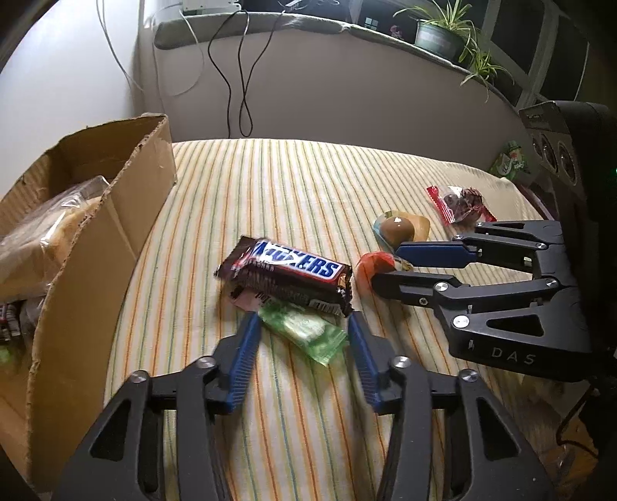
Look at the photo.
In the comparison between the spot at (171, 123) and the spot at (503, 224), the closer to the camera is the spot at (503, 224).
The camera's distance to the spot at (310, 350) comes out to 11 centimetres.
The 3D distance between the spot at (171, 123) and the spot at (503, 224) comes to 67 centimetres.
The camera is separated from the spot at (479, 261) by 13 centimetres.
